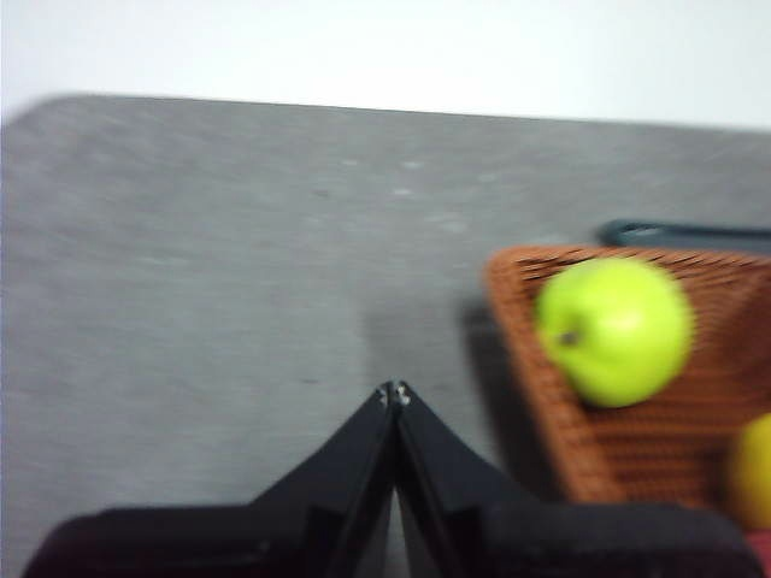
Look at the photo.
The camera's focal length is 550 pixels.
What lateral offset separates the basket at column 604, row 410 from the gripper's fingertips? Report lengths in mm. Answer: The lateral offset of the basket at column 604, row 410 from the gripper fingertips is 109 millimetres to the right.
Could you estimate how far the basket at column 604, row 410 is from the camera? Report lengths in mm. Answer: The range from the camera to the basket at column 604, row 410 is 285 millimetres.
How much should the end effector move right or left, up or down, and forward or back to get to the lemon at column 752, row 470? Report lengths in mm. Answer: The move that takes the tool tip to the lemon at column 752, row 470, in its own frame, is 146 millimetres to the right, 75 millimetres down and 69 millimetres forward.
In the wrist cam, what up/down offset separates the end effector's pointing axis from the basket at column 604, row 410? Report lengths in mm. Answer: In the end effector frame, the vertical misalignment between the approach axis and the basket at column 604, row 410 is 86 millimetres down.
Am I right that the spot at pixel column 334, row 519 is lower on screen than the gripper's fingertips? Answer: Yes.
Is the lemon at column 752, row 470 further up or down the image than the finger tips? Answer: In the image, the lemon at column 752, row 470 appears further down.
